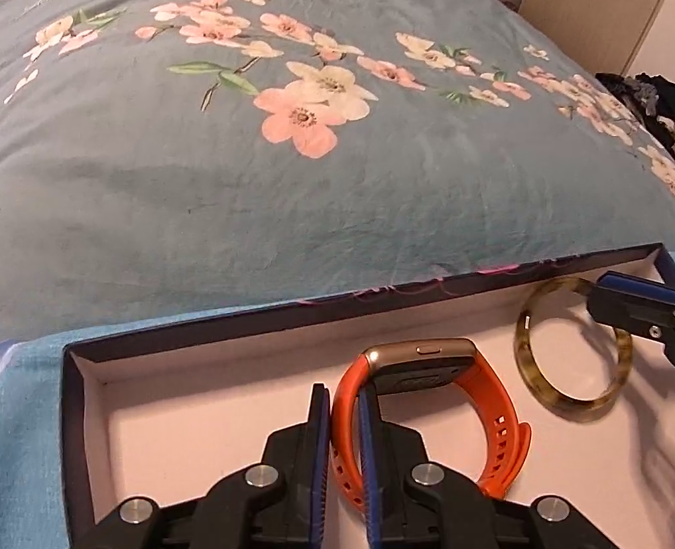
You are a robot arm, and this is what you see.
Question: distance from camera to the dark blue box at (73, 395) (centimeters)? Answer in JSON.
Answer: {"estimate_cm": 10.2}

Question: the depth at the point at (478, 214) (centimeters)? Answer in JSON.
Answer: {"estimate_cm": 34.5}

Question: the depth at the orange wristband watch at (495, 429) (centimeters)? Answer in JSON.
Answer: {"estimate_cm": 13.2}

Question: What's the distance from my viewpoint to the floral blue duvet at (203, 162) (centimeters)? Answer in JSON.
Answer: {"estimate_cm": 28.5}

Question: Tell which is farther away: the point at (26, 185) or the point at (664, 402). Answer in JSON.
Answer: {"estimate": "point at (26, 185)"}

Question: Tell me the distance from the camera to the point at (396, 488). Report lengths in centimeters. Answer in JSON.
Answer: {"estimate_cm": 7.3}

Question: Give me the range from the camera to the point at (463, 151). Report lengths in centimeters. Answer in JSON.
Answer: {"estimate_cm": 36.3}

